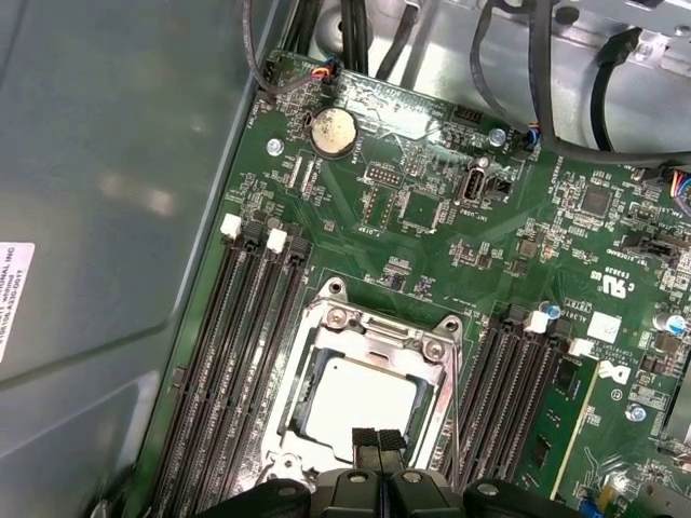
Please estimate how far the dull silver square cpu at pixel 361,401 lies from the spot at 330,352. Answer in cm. 2.5
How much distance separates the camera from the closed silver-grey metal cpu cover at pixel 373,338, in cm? 19.0
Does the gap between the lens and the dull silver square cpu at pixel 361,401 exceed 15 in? No
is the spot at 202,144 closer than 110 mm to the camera No
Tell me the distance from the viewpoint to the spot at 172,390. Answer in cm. 19.7
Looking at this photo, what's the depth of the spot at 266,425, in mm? 197
